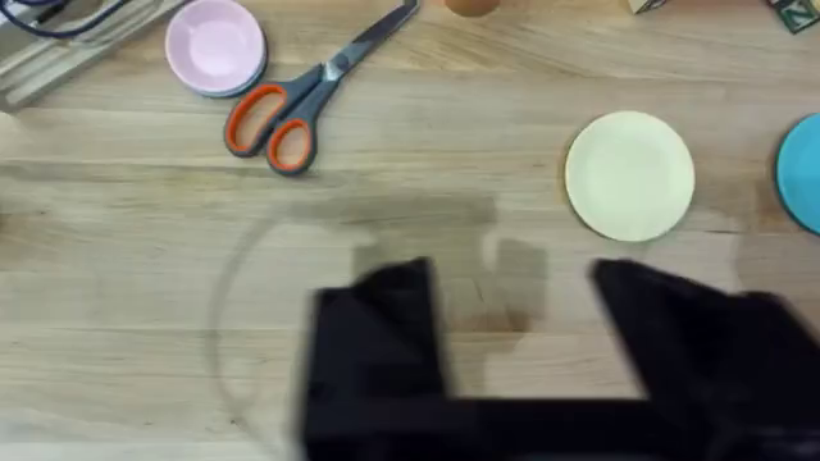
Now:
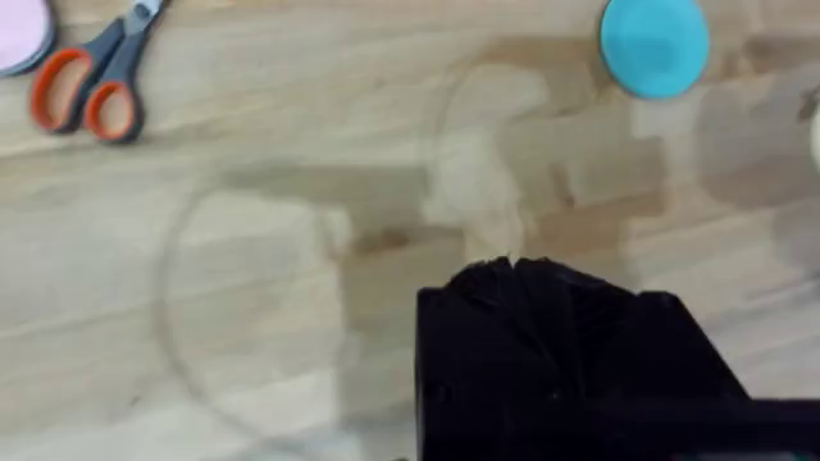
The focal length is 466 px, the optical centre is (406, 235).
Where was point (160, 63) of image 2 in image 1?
[342, 110]
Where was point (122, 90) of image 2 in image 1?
[304, 128]
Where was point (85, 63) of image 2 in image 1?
[281, 99]
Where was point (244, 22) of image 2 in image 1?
[424, 86]
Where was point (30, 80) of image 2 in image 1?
[234, 105]
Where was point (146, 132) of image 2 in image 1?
[314, 170]
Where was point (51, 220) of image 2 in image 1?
[214, 230]
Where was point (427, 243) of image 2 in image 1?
[550, 333]
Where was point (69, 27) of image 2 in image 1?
[274, 65]
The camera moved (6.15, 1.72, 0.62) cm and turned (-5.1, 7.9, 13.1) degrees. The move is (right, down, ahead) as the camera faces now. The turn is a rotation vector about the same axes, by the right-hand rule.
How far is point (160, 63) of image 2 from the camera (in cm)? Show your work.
Match in image 1: (342, 110)
Lens distortion: small
Without the rotation = (342, 110) rotated by (5.1, -7.9, -13.1) degrees = (239, 86)
Shift in x = 239 - 160 = 79 px
Pixels from centre = 239 - 406 = -167 px
Depth = (focal length · move right - pixels from centre · move ahead) / shift = (466 · 6.15 - (-167) · 0.62) / 79 = (2865.9 - (-103.54)) / 79 = 2969.44 / 79 = 37.6 cm
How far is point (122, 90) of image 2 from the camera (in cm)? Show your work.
Match in image 1: (304, 128)
Lens distortion: small
Without the rotation = (304, 128) rotated by (5.1, -7.9, -13.1) degrees = (203, 113)
Shift in x = 203 - 122 = 81 px
Pixels from centre = 203 - 406 = -203 px
Depth = (focal length · move right - pixels from centre · move ahead) / shift = (466 · 6.15 - (-203) · 0.62) / 81 = (2865.9 - (-125.86)) / 81 = 2991.76 / 81 = 36.9 cm
